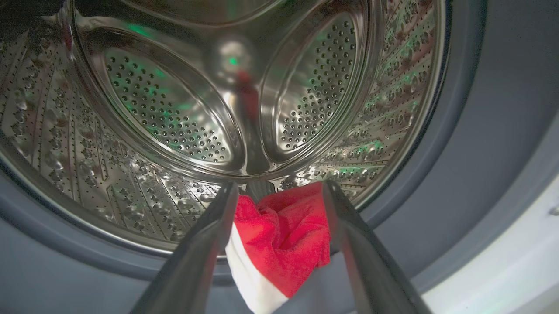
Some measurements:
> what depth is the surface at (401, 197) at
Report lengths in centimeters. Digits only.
13.9
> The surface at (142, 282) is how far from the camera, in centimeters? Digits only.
17.7
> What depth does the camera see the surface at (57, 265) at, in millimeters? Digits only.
151
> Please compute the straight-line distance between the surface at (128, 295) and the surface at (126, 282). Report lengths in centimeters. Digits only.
1.2
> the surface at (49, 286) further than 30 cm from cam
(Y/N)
N
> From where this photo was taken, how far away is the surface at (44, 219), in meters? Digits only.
0.164
